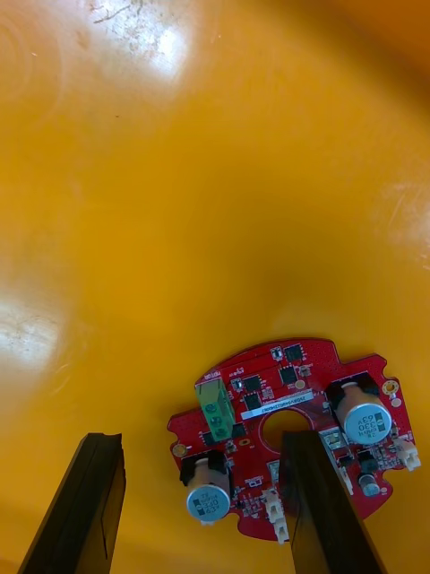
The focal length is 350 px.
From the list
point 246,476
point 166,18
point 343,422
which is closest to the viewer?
point 166,18

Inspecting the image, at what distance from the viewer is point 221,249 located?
11.7 cm

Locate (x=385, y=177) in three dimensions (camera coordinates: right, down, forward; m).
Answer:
(0.056, -0.031, 0.109)

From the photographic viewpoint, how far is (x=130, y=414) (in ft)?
0.46

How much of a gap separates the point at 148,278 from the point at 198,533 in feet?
0.44

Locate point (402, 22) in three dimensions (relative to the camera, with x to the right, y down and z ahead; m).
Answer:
(0.053, -0.069, 0.094)

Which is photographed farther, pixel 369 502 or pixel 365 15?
pixel 369 502

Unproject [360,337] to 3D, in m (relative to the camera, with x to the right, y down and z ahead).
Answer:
(0.057, 0.022, 0.130)

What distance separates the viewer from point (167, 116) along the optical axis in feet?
0.33

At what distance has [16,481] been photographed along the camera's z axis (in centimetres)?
15.4

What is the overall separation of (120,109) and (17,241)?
0.05 meters

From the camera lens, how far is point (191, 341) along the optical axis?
12.9 centimetres

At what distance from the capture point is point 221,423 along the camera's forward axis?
0.393 feet

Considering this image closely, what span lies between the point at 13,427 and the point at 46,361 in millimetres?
37

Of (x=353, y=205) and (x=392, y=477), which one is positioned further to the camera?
(x=392, y=477)

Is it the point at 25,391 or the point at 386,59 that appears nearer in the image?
the point at 386,59

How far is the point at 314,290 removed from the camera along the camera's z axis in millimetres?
123

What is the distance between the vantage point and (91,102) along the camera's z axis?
0.329ft

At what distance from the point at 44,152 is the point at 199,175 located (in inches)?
1.85

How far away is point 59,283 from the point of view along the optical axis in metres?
0.12

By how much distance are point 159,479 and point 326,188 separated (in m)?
0.14

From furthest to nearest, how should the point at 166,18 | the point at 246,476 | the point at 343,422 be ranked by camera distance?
the point at 246,476 > the point at 343,422 > the point at 166,18

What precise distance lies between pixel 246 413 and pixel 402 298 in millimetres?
71
